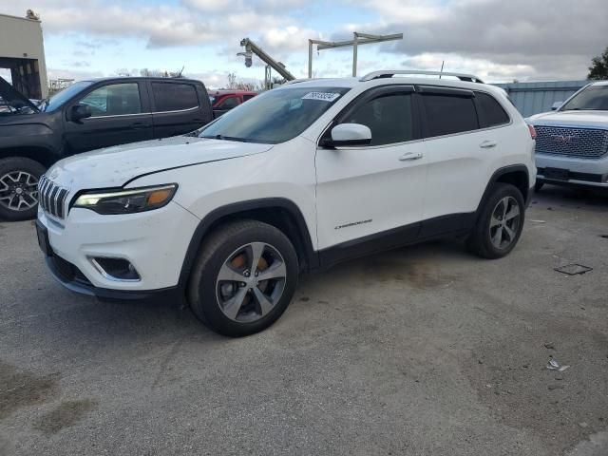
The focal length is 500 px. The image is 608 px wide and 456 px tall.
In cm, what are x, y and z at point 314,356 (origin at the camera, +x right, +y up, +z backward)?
(7, -82, -318)

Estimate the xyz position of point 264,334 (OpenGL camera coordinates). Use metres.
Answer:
(-0.27, -0.74, -3.45)

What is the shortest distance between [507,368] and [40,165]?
6.03m

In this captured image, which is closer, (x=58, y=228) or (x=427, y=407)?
(x=427, y=407)

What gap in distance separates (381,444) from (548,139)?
7.09 meters

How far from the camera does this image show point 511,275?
15.3ft

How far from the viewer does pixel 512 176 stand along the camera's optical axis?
5.11 metres

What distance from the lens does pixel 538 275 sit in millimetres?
4684

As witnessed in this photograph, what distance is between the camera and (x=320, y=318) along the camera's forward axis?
3.72m

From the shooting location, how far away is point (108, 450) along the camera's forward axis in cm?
233

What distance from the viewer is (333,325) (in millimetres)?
3613

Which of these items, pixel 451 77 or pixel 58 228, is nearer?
pixel 58 228

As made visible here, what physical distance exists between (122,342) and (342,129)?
81.7 inches

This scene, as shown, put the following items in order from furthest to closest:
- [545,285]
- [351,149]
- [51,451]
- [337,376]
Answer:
[545,285] → [351,149] → [337,376] → [51,451]

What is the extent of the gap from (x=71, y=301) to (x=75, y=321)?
1.26 ft

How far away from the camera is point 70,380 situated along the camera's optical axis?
2.91 m

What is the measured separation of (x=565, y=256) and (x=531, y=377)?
276 cm

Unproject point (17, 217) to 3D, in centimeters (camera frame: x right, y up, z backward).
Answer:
(-367, 14, -641)

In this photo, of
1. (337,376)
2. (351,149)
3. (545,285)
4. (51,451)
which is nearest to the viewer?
(51,451)

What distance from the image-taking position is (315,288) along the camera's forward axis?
429 cm

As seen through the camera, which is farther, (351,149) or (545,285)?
(545,285)

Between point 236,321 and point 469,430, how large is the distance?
155 cm

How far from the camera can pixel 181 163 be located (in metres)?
3.06
